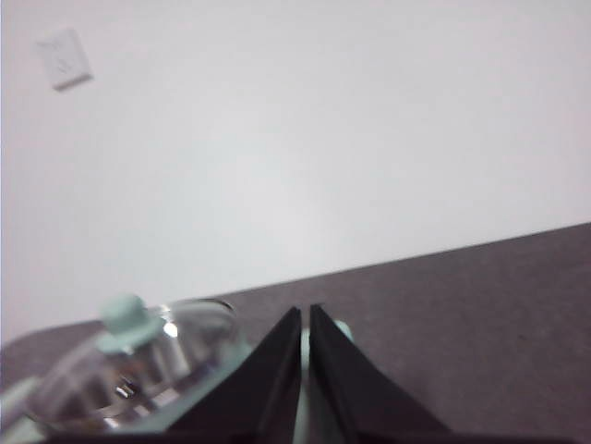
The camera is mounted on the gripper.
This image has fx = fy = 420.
- is the lid on the right of the claw?
Options: No | Yes
- No
- If I nudge the gripper to the left, will it move away from the mint-green knob?
Options: No | Yes
- No
- Quick question: up or down in the image to get the gripper away from the mint-green knob?
Options: up | down
- up
- The gripper should steer clear of the lid. Does that mean moving down or up in the image?
Options: down | up
- up
